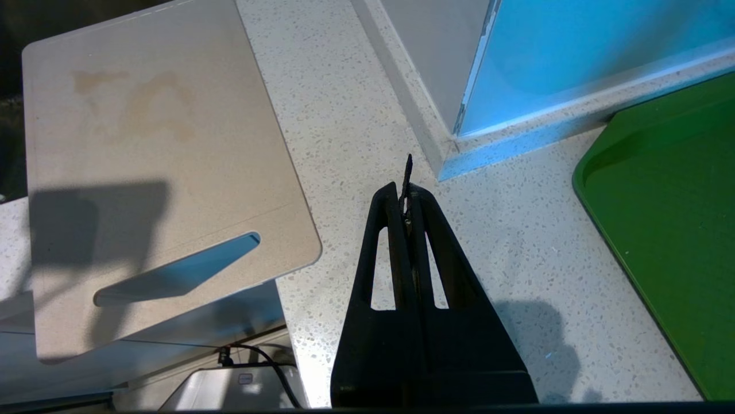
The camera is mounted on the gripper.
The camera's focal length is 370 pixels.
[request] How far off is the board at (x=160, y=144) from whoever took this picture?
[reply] Approx. 37.4 cm
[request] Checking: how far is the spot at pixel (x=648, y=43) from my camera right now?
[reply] Approx. 30.0 cm
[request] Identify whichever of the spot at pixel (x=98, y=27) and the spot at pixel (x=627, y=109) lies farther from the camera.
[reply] The spot at pixel (x=98, y=27)
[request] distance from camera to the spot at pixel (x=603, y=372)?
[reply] Approx. 28.9 cm
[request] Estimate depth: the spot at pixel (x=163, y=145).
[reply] Approx. 37.4 cm
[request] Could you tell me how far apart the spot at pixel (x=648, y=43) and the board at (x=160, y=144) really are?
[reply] Approx. 45.3 cm
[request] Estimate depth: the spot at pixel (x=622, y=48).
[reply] Approx. 29.1 cm
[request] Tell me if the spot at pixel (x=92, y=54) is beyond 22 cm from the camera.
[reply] Yes
